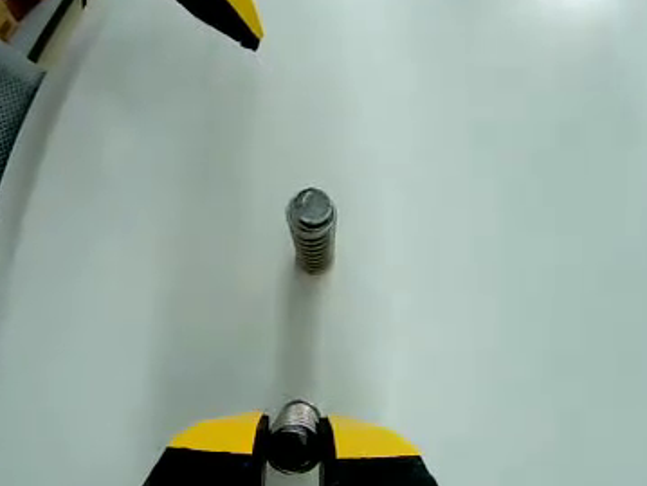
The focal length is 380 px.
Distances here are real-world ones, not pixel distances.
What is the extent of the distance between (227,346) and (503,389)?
128mm

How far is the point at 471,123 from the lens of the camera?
19.7 centimetres

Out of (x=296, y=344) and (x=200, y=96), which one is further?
(x=200, y=96)

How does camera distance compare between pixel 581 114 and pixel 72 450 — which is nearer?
pixel 72 450

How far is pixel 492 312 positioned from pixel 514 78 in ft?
0.497

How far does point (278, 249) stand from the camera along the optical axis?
0.569ft

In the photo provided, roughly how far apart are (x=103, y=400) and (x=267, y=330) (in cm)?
8.8

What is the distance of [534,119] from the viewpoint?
0.200 m

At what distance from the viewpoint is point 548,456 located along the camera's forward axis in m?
0.144

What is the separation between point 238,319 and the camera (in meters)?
0.163

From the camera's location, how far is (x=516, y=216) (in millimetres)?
181

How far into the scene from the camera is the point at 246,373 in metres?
0.156

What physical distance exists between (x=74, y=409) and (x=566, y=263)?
261 mm

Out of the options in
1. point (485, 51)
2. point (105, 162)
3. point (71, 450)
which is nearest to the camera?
point (71, 450)

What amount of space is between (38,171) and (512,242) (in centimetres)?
27.4

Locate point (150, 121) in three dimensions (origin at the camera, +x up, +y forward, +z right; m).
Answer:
(0.070, 0.195, -0.098)

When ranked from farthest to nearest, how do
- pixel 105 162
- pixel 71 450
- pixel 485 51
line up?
pixel 485 51
pixel 105 162
pixel 71 450

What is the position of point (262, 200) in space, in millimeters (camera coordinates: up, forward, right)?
(20, 181, -29)

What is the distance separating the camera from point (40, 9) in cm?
113.5

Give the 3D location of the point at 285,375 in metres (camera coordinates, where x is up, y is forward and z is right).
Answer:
(-0.057, 0.156, -0.015)

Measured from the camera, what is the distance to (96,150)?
0.622 ft

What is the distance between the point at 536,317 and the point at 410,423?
7.9cm

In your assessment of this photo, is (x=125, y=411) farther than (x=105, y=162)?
No
